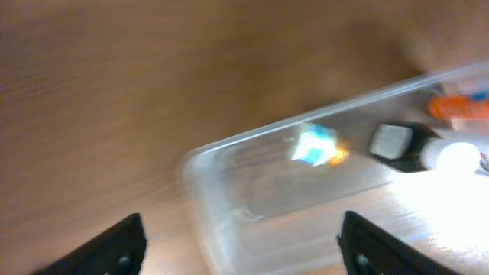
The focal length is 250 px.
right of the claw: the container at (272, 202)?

Yes

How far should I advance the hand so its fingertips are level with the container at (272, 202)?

Still 0.176 m.

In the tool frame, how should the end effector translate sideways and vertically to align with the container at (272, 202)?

You'd move 0.035 m right and 0.139 m down.

